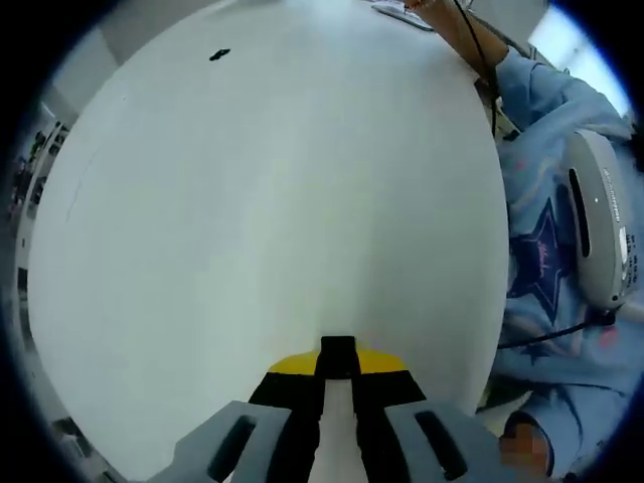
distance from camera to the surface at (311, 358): 0.093 m
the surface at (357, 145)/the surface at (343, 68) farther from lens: the surface at (343, 68)
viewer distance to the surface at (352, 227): 0.129 m
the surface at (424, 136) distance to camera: 0.147 m
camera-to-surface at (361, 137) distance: 0.143 m
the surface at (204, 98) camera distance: 0.149 m
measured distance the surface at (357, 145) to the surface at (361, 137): 0.009 m
